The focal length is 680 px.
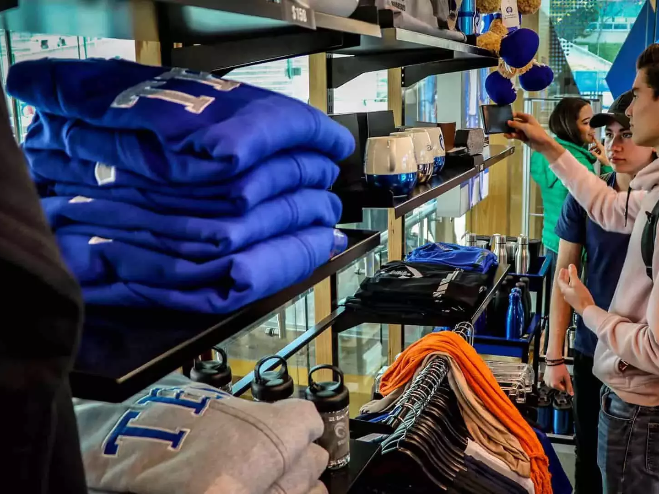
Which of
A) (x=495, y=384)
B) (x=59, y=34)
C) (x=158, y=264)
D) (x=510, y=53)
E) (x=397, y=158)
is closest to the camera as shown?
(x=158, y=264)

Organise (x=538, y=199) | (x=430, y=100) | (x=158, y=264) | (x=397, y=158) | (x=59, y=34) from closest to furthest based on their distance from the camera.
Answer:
(x=158, y=264)
(x=59, y=34)
(x=397, y=158)
(x=430, y=100)
(x=538, y=199)

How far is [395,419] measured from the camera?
153cm

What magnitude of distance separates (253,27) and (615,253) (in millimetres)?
1742

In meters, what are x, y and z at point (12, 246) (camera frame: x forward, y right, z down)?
(0.44, -0.20, 0.00)

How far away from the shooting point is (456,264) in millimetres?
2296

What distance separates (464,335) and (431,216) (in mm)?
2333

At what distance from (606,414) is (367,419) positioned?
0.85 m

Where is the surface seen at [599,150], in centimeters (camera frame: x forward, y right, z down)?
(451, 182, -65)

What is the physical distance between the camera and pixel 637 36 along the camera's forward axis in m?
7.12

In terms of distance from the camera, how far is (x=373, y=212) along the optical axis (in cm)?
310

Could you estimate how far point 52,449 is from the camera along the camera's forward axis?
51 cm

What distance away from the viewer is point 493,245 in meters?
3.41

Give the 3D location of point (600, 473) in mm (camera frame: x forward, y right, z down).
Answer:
(2626, 1065, 890)

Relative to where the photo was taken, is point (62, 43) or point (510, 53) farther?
point (510, 53)

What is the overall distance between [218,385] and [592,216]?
5.31ft

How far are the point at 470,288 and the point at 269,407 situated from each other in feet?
3.85

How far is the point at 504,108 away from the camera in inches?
87.0

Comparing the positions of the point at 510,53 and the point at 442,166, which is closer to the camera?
the point at 442,166

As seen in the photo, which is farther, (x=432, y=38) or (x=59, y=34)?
(x=432, y=38)

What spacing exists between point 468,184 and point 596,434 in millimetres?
2103

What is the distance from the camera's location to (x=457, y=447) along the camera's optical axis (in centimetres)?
157

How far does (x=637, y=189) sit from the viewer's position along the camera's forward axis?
203 centimetres
